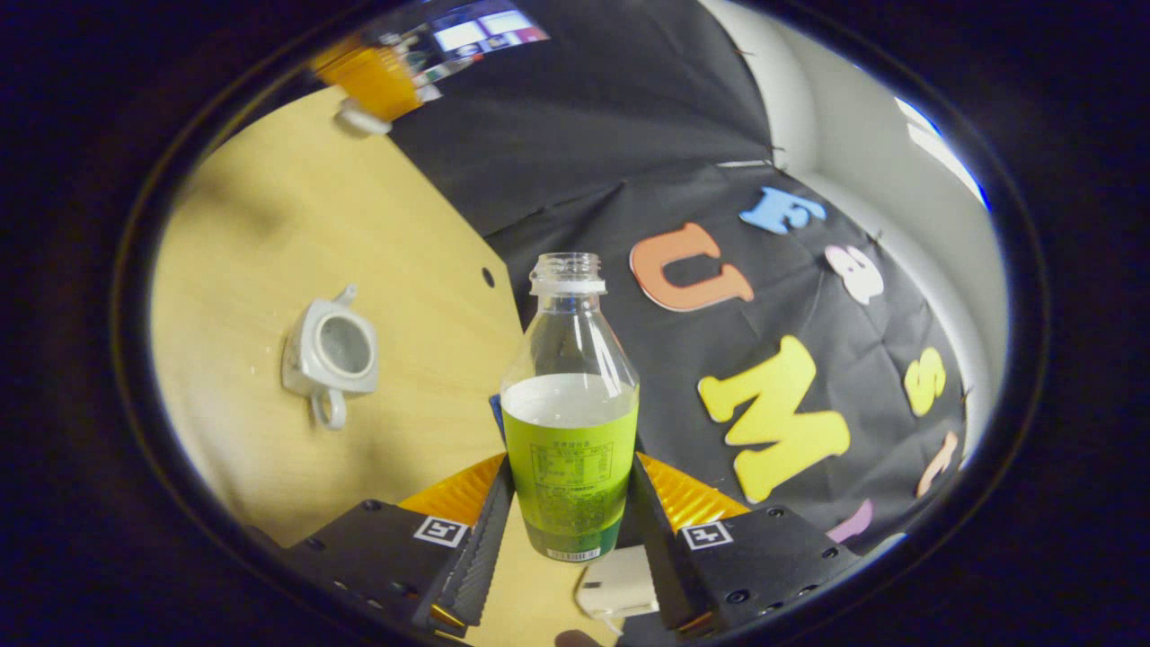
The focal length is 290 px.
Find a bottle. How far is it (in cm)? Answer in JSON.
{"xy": [569, 389], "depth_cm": 9.9}
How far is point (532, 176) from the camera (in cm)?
80.7
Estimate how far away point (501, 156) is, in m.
0.694
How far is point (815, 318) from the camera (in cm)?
56.0
